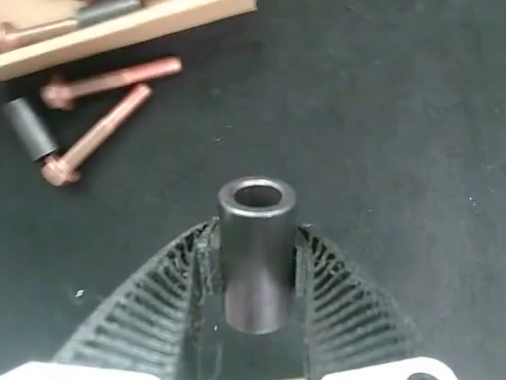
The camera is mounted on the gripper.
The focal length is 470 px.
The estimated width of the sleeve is 1.9 cm.
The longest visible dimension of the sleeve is 4.2 cm.
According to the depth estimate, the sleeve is 11.5 cm from the camera.
